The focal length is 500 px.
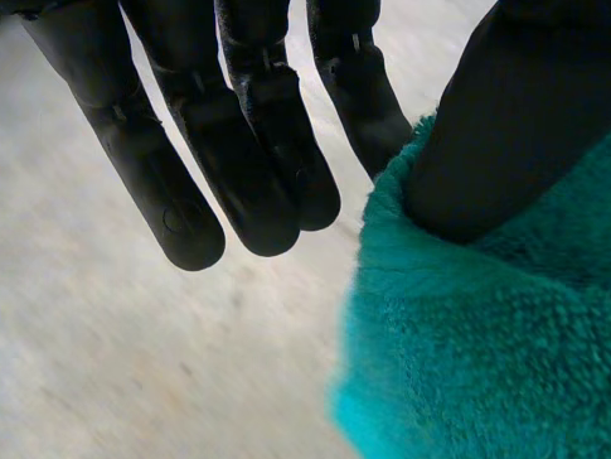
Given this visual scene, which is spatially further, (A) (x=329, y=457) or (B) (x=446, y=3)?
(B) (x=446, y=3)

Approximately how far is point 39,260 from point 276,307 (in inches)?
15.42

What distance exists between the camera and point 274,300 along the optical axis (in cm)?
61.4

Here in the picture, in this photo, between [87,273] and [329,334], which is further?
[87,273]

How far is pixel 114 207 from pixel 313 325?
0.39 meters

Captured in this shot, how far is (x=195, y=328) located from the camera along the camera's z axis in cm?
61.7

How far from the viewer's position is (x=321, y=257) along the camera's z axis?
2.080ft

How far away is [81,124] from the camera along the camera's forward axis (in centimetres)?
92.0

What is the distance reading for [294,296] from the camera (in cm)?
61.0

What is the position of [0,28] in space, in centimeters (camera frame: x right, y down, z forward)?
(-71.0, -46.7, 120.6)

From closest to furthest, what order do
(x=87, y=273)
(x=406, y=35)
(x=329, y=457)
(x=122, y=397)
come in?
(x=329, y=457), (x=122, y=397), (x=87, y=273), (x=406, y=35)

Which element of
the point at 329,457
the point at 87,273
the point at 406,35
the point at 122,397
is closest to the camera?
the point at 329,457

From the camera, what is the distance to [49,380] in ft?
2.05

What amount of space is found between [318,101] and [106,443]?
1.875 ft

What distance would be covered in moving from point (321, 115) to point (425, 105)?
159 mm

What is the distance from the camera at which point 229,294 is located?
0.64 metres

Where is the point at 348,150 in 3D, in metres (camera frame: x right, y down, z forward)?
(0.063, -0.114, 0.730)

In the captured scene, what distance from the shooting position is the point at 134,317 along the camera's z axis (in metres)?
0.65

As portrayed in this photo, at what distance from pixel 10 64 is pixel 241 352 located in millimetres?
909

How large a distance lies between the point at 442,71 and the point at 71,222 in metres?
0.62

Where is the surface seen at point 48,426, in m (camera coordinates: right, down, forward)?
(-0.309, 0.238, 0.589)

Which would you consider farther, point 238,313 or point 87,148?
point 87,148

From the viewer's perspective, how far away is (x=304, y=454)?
1.641ft
